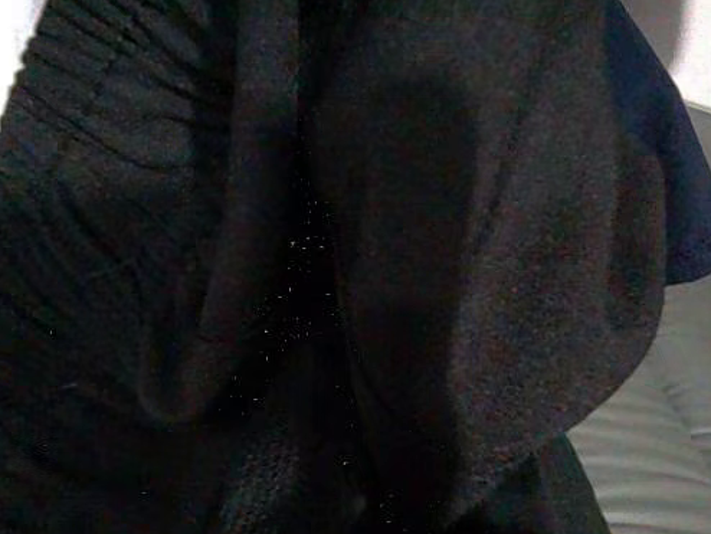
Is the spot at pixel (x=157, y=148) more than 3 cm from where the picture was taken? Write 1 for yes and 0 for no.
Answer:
1
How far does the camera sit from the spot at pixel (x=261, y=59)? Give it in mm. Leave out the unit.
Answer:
75
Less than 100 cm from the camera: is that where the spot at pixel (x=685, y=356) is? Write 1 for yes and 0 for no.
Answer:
1
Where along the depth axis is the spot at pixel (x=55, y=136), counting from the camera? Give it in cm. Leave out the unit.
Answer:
8.1
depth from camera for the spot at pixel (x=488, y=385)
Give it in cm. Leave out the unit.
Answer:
6.7
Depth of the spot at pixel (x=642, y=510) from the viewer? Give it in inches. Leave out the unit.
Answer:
17.3
